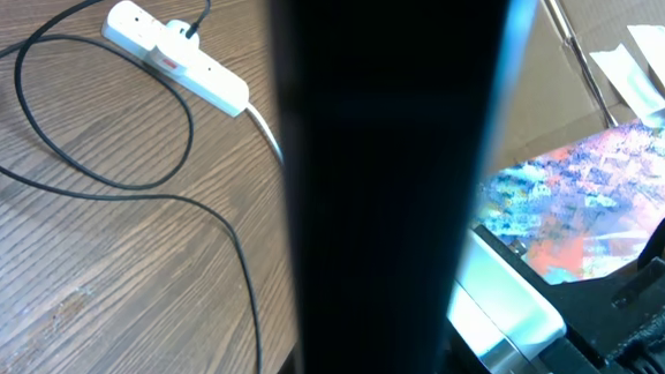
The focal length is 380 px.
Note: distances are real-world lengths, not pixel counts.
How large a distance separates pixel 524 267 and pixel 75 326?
396mm

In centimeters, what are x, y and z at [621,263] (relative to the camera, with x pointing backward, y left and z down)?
(-97.3, -77.6, 20.5)

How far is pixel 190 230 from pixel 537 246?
37.67 inches

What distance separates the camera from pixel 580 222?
0.958 metres

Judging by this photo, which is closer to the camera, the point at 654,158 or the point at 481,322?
the point at 481,322

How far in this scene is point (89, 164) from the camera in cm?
41.1

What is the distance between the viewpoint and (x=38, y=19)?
428mm

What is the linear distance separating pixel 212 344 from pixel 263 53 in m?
0.511

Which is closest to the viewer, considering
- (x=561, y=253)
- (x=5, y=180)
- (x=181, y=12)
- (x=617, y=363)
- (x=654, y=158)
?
(x=617, y=363)

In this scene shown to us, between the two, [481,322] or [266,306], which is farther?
[266,306]

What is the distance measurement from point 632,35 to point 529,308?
0.871m

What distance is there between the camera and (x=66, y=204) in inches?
14.96

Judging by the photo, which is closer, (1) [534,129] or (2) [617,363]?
(2) [617,363]

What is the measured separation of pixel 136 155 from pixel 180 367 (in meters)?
0.248

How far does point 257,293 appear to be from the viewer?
0.506m

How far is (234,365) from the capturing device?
0.447m

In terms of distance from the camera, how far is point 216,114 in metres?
0.568

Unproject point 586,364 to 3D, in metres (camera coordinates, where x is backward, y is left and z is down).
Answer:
(-0.088, -0.061, 0.043)

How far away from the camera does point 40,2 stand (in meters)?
0.438

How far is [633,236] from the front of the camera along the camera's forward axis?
926mm

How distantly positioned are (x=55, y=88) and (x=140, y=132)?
3.65 inches

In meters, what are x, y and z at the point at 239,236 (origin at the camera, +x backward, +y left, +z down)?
(-0.518, 0.128, 0.067)

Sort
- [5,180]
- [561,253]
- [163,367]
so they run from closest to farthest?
[5,180] < [163,367] < [561,253]
